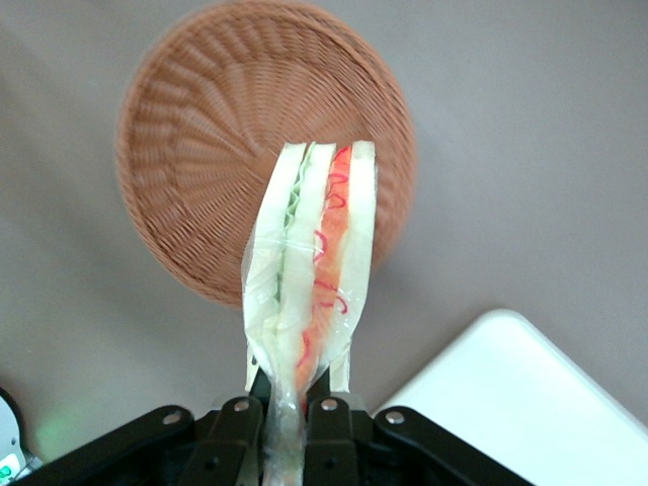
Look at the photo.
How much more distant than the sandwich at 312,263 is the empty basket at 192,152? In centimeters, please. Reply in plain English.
Subtracting the depth of the sandwich at 312,263 from that of the empty basket at 192,152 gives 27.9 centimeters.

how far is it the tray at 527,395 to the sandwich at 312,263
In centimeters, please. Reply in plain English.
The Euclidean distance from the tray at 527,395 to the sandwich at 312,263 measures 41.4 centimeters.

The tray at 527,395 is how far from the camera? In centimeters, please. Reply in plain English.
Measured from the camera, the tray at 527,395 is 44.5 centimeters away.

